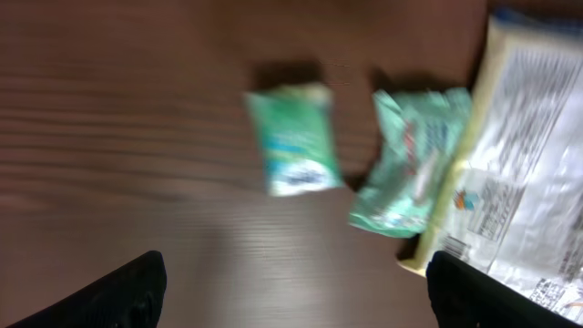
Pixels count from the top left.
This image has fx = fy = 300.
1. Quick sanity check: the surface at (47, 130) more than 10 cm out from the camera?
yes
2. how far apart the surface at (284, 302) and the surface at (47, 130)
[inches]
9.3 in
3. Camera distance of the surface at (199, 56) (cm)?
20.7 cm
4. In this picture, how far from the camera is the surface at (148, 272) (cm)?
8.6 cm
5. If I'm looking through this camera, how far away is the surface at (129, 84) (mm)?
207 mm
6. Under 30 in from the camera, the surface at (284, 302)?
yes
